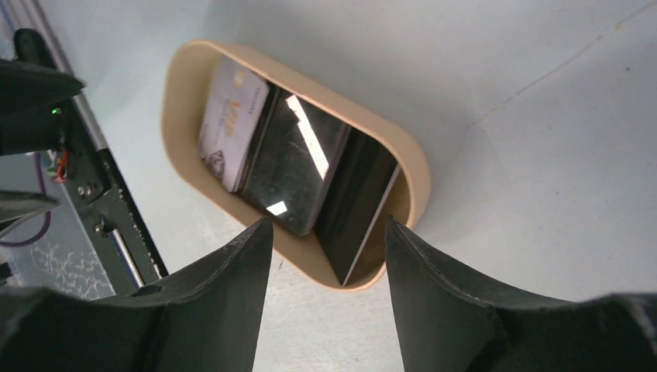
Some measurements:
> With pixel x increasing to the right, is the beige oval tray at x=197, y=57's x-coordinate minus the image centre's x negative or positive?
Negative
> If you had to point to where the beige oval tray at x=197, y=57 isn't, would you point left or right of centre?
Right
